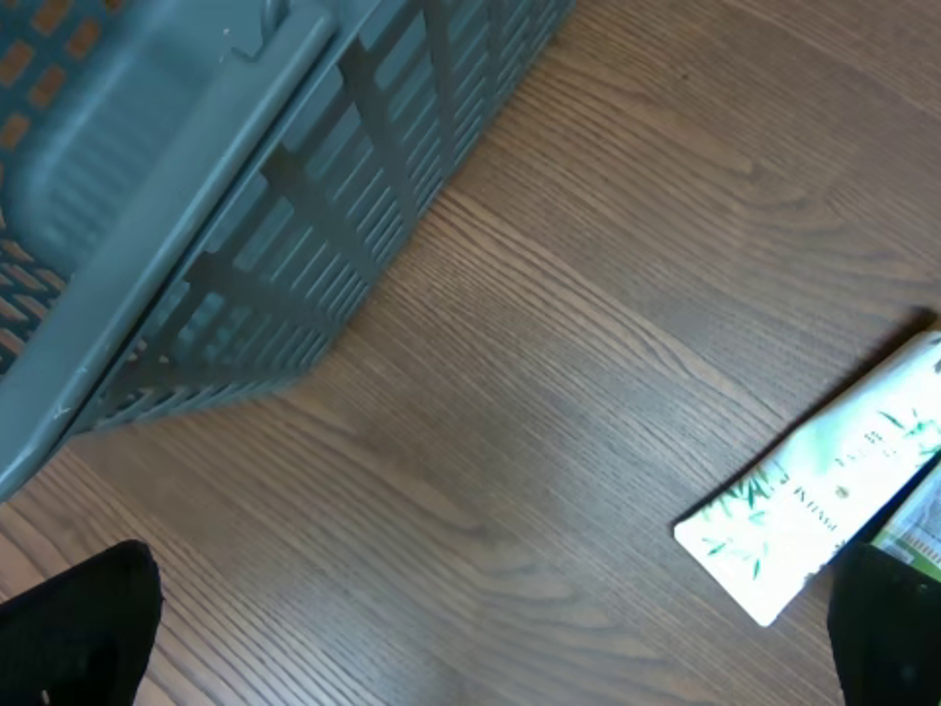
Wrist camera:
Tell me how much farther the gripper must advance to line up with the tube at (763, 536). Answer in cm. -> 20.7 centimeters.
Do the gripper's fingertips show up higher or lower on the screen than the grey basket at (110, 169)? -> Lower.
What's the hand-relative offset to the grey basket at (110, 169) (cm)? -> Left 23.7 centimeters / up 0.1 centimeters / forward 34.0 centimeters.
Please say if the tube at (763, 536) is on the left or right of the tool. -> Right.
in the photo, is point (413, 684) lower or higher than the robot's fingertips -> Lower.
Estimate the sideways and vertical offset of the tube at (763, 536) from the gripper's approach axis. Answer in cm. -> Right 15.9 centimeters / down 17.9 centimeters.
